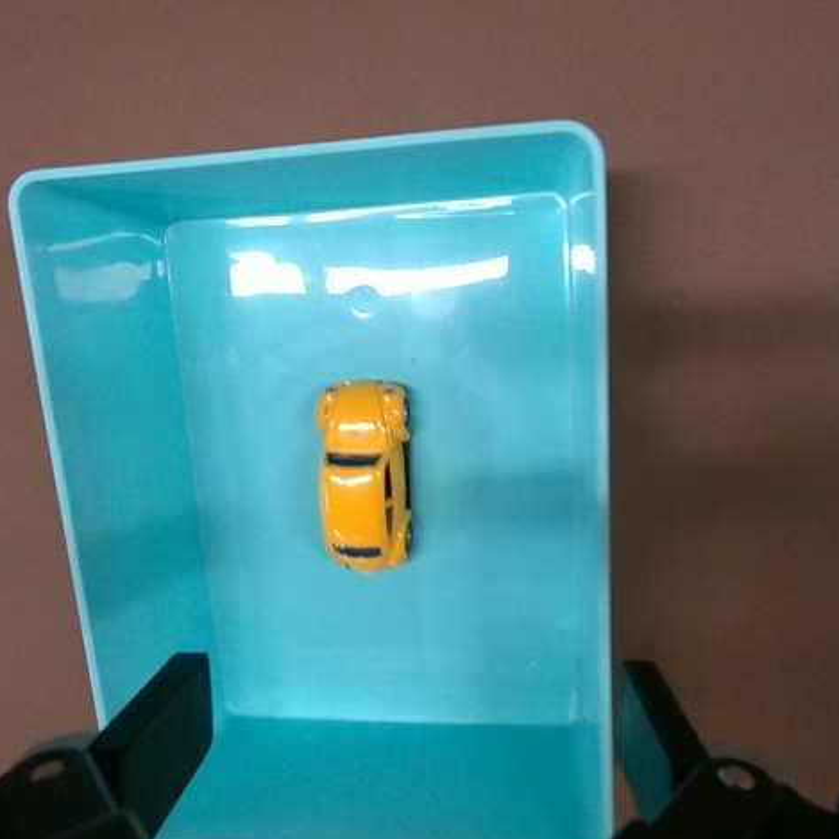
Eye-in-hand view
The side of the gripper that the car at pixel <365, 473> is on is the left.
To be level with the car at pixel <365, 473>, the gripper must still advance 7.5 in.
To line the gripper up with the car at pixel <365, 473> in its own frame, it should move 1.5 in left and 1.1 in up.
